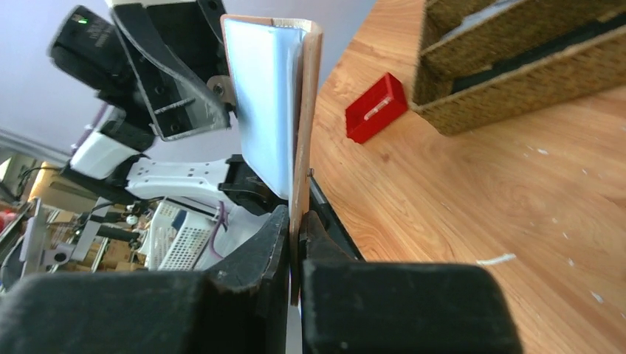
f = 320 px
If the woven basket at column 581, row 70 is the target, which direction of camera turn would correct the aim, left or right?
right

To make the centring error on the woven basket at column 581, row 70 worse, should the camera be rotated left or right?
left

